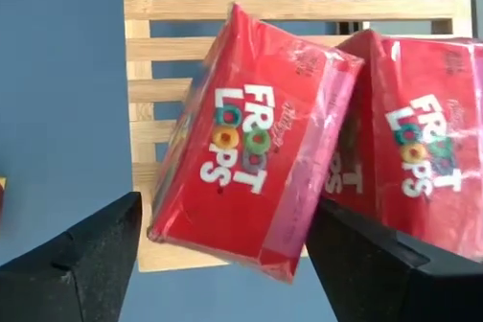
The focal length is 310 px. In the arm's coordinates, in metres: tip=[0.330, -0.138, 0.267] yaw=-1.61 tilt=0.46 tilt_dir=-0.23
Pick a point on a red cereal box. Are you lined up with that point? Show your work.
Red cereal box: pixel (241, 176)
Going straight down, the gripper lands at: (227, 205)
Gap right in the picture: about 0.001 m
Gap up in the picture: about 0.010 m
Picture right, in the arm's axes = (cos(yaw), sin(yaw)) = (cos(-1.61), sin(-1.61)) = (-0.039, -0.999)
Picture up, in the arm's axes = (-sin(yaw), cos(yaw)) = (0.999, -0.039)
Move = gap right * picture right + gap up * picture up = 0.001 * (-0.039, -0.999) + 0.010 * (0.999, -0.039) = (0.010, -0.001) m
New position = tip + move = (0.330, -0.138) + (0.010, -0.001) = (0.340, -0.139) m
Length of the move = sqrt(0.010^2 + (-0.001)^2) = 0.010 m
Lined up (within 0.02 m)? 0.010 < 0.02, so yes
